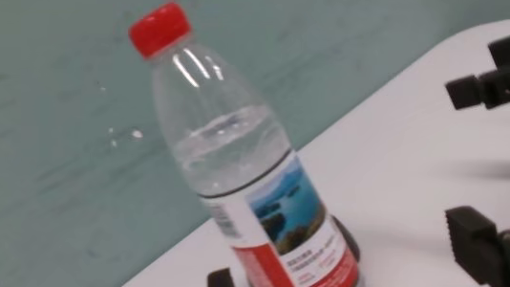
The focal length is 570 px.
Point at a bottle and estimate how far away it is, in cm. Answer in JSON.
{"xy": [257, 200], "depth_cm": 30.8}
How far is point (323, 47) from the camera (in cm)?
70.0
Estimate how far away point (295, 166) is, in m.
0.32
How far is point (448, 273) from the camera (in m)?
0.36
